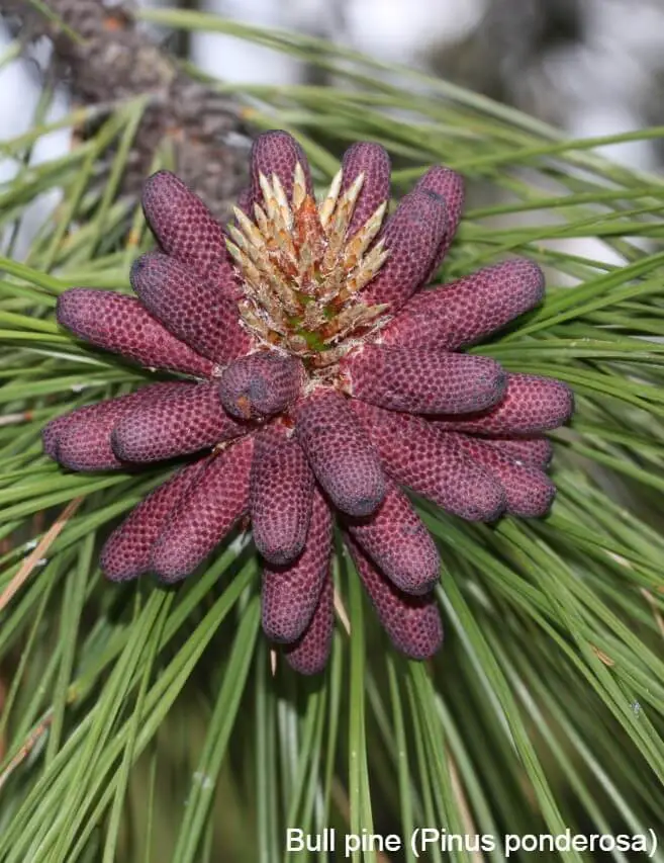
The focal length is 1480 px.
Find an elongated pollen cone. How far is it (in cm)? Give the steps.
Position in the image: (261, 384)
Endpoints: (221, 399), (303, 369)
Size in pixels = √((303 − 221)² + (399 − 369)²) = 87 px
True size ≈ 1.3 cm
Depth = focal length × true size / size in pixels = 1480 × 1.3 / 87 = 22.1 cm
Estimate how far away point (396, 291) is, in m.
0.233
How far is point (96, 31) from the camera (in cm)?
29.7
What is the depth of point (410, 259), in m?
0.229
